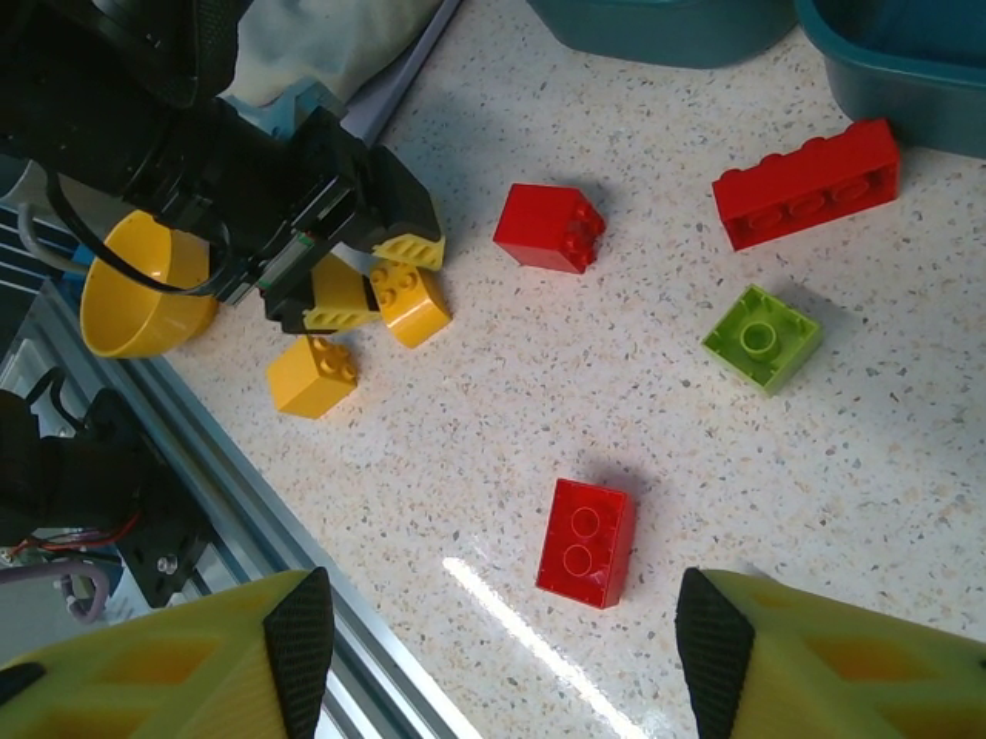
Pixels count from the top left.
Question: Would moving the gripper 7 inches in its pointing direction leave it still before the red lego?
Answer: no

Question: Relative to my fingertips, how far to the side is the red lego, in inches? Leave out the unit. Count right as positive.
Answer: 1.4

